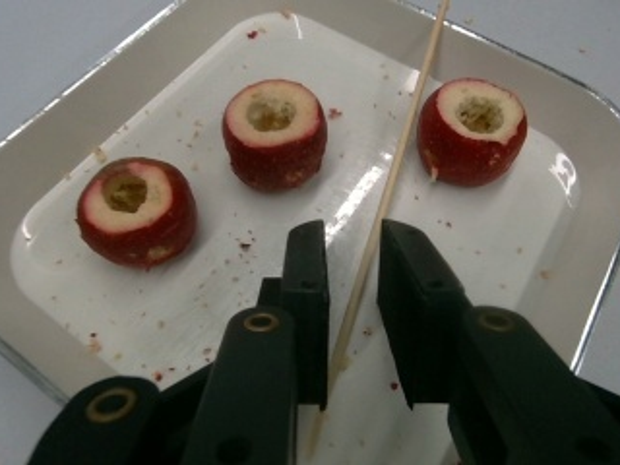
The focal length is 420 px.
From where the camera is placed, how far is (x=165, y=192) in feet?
0.344

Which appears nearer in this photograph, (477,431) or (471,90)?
(477,431)

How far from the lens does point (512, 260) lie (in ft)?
0.391

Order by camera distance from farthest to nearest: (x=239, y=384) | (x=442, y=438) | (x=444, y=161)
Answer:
(x=444, y=161)
(x=442, y=438)
(x=239, y=384)

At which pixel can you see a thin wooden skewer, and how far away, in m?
[392,183], 0.129 m

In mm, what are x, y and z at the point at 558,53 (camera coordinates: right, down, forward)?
(95, -69, 160)

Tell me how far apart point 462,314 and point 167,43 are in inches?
4.97

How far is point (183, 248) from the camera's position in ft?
0.369

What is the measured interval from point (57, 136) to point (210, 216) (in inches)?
1.99

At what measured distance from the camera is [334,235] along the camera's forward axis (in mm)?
121

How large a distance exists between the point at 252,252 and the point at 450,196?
0.202ft

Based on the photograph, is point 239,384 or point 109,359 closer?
point 239,384

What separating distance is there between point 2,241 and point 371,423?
0.109 m

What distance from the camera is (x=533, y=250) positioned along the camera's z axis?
4.75 inches

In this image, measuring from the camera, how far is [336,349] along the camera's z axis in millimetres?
107

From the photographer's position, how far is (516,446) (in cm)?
4.6

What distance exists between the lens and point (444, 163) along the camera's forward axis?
11.9 cm

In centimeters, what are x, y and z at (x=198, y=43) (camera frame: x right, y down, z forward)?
(-3.9, -6.6, 14.7)
